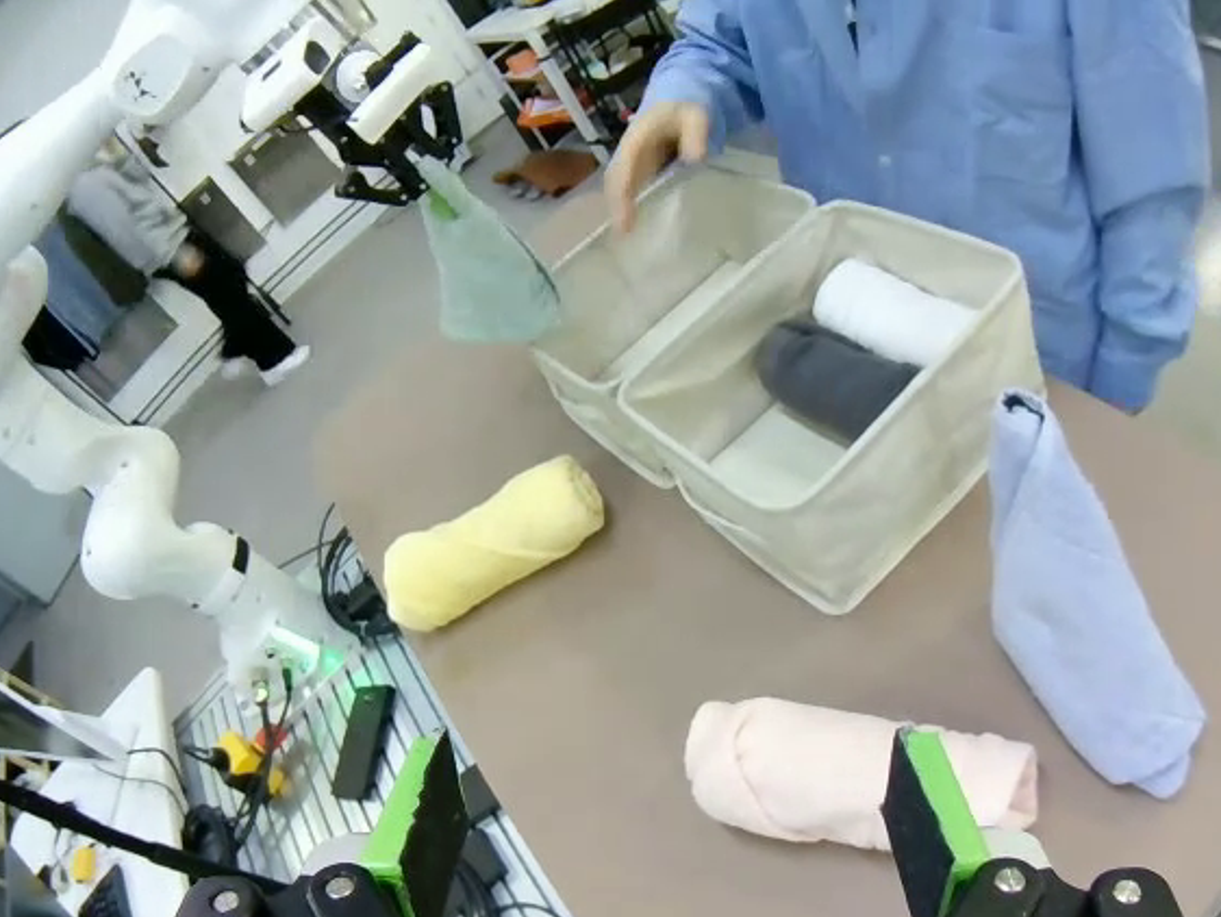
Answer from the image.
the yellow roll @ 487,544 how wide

8.2 cm

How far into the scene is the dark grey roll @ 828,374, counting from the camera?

63.4 cm

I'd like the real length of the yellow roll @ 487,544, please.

23.0 cm

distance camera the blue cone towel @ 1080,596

41.3 cm

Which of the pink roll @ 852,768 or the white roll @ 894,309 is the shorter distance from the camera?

The pink roll

